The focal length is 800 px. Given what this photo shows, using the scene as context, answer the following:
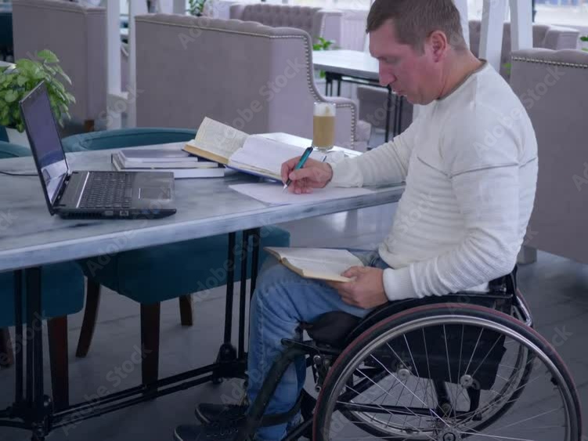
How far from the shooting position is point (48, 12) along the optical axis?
19.4 ft

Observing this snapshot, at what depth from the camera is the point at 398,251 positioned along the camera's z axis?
1.58 meters

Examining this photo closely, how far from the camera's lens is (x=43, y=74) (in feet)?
8.28

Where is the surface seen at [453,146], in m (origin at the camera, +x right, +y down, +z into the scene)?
(0.28, -0.13, 1.41)

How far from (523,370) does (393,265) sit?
0.34 metres

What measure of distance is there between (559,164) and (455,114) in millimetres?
1886

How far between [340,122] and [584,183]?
4.92ft

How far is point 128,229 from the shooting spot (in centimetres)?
135

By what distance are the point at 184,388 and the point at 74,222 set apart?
686 mm

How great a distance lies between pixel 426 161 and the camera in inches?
59.5

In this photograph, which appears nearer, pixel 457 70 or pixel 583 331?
pixel 457 70

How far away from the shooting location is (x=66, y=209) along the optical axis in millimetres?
1377

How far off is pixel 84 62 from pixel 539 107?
3557 millimetres

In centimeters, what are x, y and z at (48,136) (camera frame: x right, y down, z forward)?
(-47, -16, 155)

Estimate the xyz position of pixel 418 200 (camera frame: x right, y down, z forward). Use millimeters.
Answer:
(239, -38, 1536)

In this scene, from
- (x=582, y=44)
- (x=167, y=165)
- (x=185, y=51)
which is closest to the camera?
(x=167, y=165)

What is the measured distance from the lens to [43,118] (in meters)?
1.55

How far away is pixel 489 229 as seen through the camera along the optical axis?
1371 mm

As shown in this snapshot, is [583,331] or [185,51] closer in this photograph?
[583,331]

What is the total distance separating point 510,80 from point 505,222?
212 centimetres

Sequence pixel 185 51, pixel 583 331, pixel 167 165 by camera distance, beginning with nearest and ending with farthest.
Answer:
1. pixel 167 165
2. pixel 583 331
3. pixel 185 51

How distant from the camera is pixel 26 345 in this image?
1739 millimetres

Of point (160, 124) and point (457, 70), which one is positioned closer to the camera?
point (457, 70)
